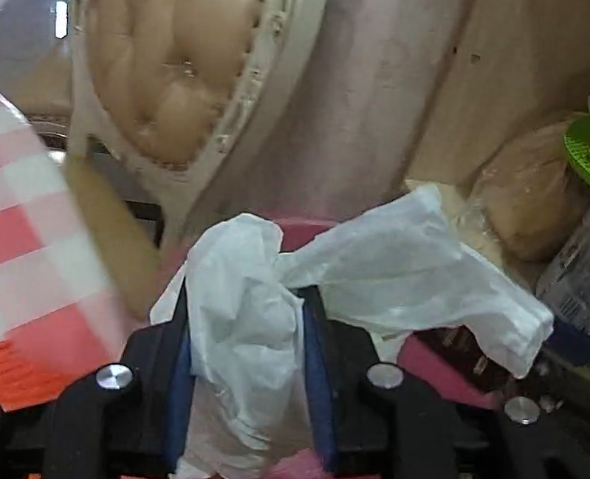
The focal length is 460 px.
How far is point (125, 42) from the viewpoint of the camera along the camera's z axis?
0.568m

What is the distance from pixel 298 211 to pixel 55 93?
791 millimetres

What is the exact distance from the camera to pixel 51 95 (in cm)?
97.0

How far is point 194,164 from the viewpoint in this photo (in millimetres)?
583

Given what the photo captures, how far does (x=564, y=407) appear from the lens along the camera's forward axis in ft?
0.503

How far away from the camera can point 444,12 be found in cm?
34.2

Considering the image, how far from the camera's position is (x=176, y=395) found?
3.33 inches

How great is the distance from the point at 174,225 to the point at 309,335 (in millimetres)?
575

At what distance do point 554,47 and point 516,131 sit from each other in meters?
0.093

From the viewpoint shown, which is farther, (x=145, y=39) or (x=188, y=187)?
(x=188, y=187)

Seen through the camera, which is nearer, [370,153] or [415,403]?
[415,403]

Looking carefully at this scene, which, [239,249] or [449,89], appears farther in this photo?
[449,89]

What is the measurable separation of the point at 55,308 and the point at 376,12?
0.365 meters

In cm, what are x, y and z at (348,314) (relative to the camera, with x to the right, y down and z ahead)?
(1.5, 2.1, 12.4)

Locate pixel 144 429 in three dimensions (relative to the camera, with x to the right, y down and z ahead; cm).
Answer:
(-2.5, 3.3, 7.0)

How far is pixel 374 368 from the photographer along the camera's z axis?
0.273 feet

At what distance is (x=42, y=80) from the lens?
1.008 metres
